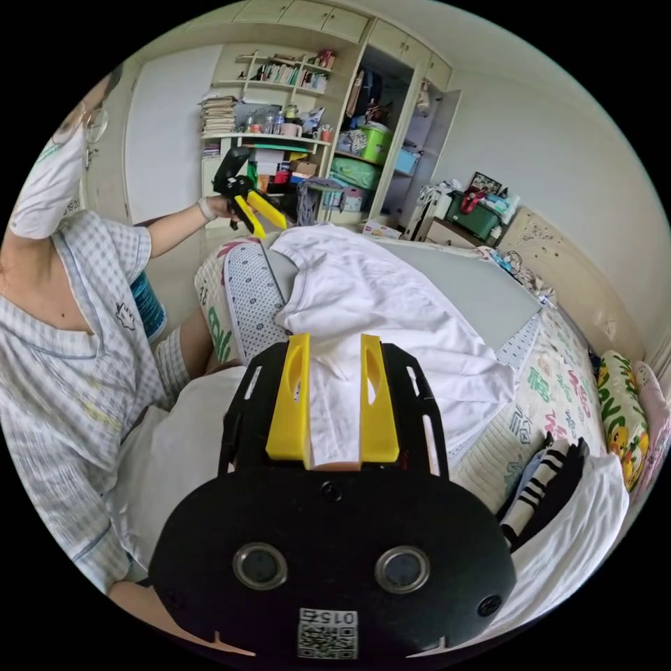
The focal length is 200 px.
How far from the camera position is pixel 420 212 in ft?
5.852

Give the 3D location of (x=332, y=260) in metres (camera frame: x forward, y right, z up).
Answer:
(0.445, -0.009, 0.190)

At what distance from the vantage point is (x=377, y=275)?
442 millimetres

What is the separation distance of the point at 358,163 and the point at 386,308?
2.412 metres

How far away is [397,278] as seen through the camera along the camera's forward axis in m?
0.457

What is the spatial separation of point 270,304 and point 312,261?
178 mm

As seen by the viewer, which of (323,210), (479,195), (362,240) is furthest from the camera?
(323,210)

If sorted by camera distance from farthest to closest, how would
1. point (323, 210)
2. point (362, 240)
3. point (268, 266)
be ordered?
point (323, 210) → point (362, 240) → point (268, 266)

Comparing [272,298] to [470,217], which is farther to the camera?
[470,217]

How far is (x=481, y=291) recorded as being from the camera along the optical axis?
604 mm

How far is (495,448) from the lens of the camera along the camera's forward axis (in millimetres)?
231

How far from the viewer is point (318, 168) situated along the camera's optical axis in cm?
167.3

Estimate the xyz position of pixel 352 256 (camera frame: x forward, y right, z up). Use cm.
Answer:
(48.4, 4.2, 21.9)

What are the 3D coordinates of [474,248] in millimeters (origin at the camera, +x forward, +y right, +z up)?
(1428, 1256, 840)

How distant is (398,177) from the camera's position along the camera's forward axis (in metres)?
2.112

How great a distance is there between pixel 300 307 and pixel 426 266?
1.552 ft

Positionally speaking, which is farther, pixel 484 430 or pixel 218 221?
pixel 218 221

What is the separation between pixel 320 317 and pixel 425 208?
2200 mm

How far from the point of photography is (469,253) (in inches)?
41.97

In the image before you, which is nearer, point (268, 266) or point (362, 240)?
point (268, 266)

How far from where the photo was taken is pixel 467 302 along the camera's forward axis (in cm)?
48.8

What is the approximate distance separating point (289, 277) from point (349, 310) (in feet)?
0.442

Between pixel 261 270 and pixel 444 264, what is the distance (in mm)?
653
